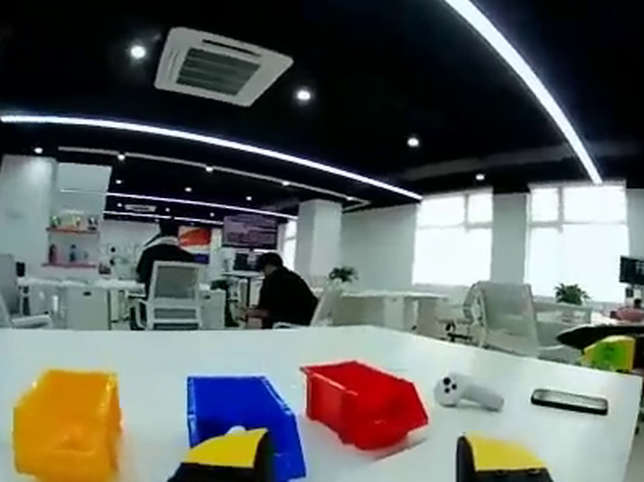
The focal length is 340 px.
how far apart the surface at column 538, row 112 and the surface at column 501, row 476
Answer in a sentence.
The vector from the surface at column 538, row 112 to the surface at column 501, row 476 has a length of 365.5 centimetres.
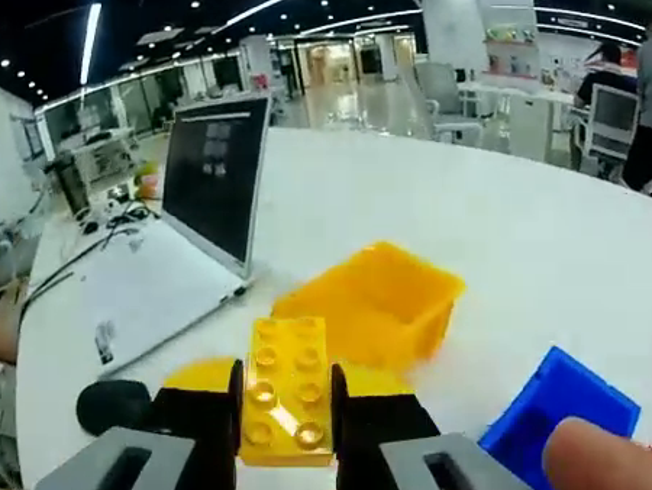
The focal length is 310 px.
how far apart the surface at column 441, row 221 and the surface at column 171, row 179
Answer in a sentence.
The vector from the surface at column 441, row 221 to the surface at column 171, row 179 has a length of 51.8 centimetres.
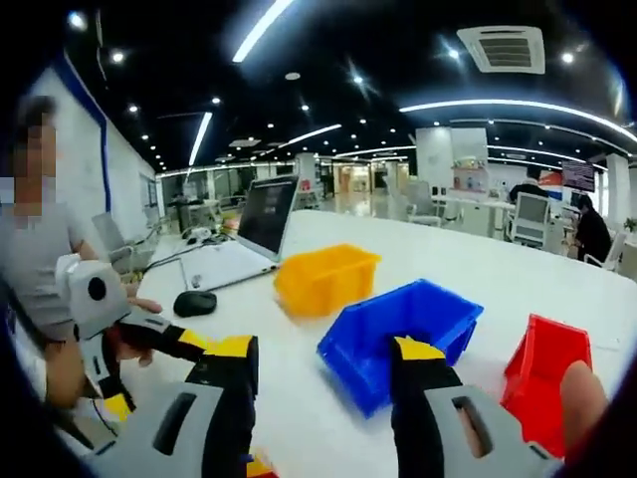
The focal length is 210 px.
how far apart the surface at column 384, row 167 and the surface at column 475, row 231
Answer in a sentence.
The vector from the surface at column 384, row 167 to the surface at column 475, row 231 has a length of 304.0 centimetres.
